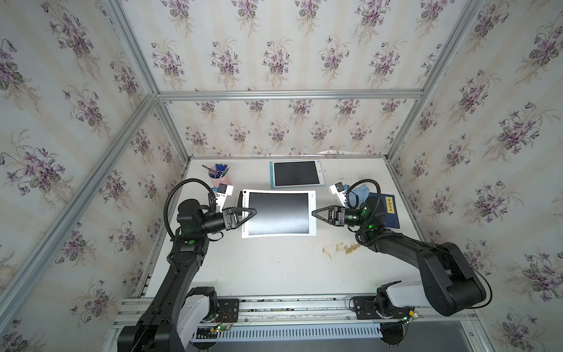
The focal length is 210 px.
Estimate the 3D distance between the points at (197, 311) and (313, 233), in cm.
40.8
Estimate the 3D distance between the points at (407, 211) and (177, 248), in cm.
100.0
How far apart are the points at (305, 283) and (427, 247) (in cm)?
47.5
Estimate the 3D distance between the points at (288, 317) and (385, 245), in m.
0.419
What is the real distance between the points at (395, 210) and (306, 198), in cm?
51.7
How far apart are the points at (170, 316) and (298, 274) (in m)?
0.513
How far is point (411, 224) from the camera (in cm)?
97.4
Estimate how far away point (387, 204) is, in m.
1.024
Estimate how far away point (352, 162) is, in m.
1.228
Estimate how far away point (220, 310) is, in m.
0.737
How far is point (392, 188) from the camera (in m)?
1.111
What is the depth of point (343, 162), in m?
1.229
